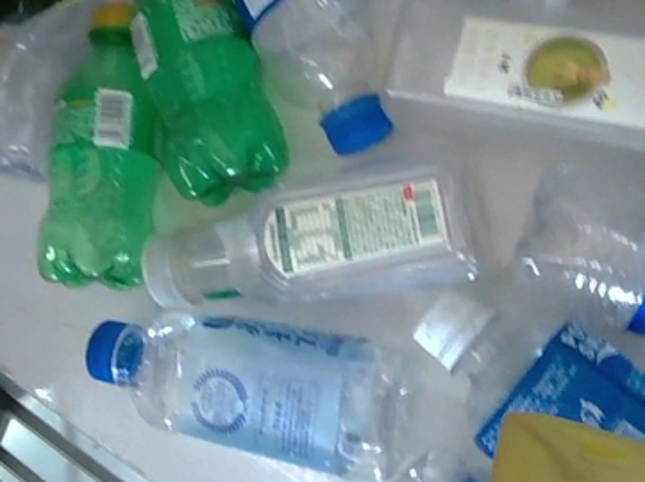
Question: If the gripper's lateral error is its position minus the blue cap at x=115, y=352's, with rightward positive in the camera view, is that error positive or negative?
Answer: Positive

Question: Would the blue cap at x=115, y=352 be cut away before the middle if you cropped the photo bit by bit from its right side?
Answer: No

